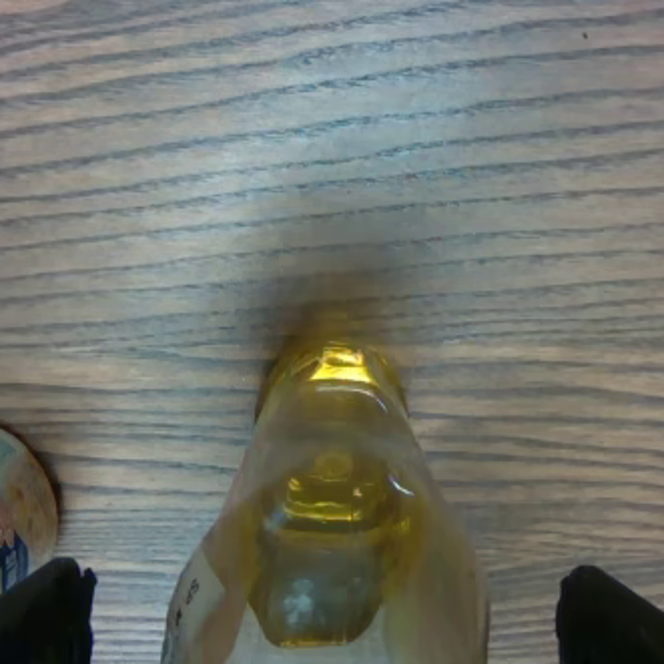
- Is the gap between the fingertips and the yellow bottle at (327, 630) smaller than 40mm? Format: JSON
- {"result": true}
